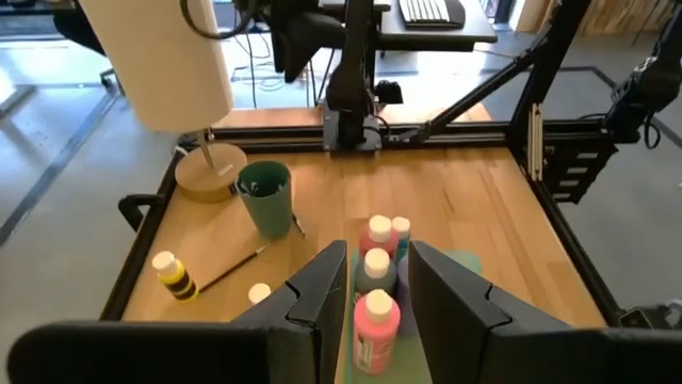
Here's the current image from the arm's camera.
- Suppose the picture is drawn on a screen starting at its bottom row. Which shows up first, the teal cup or the large white cylinder at (166, 62)?
- The teal cup
- To push the large white cylinder at (166, 62) off the nearer of the photo's left and right edges, which side of it do I poke, left or right?
- Right
